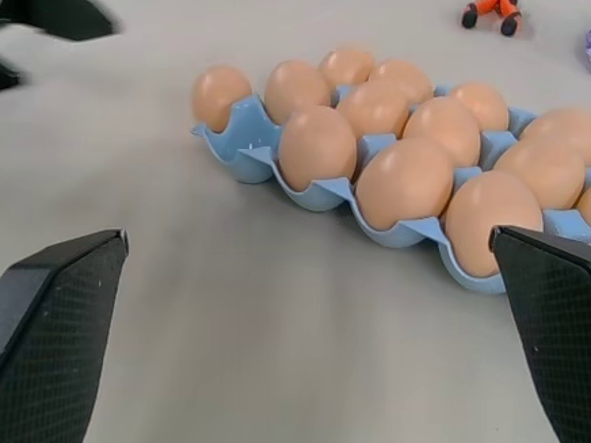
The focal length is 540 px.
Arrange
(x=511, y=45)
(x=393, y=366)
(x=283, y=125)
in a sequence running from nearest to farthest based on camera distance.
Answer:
1. (x=393, y=366)
2. (x=283, y=125)
3. (x=511, y=45)

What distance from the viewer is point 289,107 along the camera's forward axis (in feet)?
1.043

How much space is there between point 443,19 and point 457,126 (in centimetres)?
34.3

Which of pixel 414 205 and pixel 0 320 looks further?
pixel 414 205

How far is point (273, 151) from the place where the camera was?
0.294 m

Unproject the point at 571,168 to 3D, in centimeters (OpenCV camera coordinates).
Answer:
(13.6, -2.6, 26.4)

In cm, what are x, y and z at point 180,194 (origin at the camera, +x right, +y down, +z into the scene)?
(-6.3, -1.5, 29.5)

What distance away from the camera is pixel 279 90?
1.058ft

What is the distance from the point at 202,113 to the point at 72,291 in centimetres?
26.7

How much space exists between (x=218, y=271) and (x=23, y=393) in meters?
0.188

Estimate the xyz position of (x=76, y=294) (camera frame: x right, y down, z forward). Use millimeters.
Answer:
(-32, 11, 79)

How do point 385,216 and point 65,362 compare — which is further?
point 385,216

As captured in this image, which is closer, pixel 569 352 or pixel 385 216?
pixel 569 352

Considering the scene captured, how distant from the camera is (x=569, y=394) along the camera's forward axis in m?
0.078

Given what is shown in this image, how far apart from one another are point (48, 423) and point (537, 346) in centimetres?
7.4

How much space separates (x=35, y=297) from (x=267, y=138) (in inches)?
9.83

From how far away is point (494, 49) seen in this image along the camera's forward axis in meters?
0.515

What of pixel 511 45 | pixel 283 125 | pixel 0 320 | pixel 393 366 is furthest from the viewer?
pixel 511 45

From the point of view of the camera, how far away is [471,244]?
0.236 meters

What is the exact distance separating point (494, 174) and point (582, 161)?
0.059 metres

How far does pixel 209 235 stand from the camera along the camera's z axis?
0.890 ft

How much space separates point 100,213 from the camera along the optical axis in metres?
0.278

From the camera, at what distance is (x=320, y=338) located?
8.86 inches
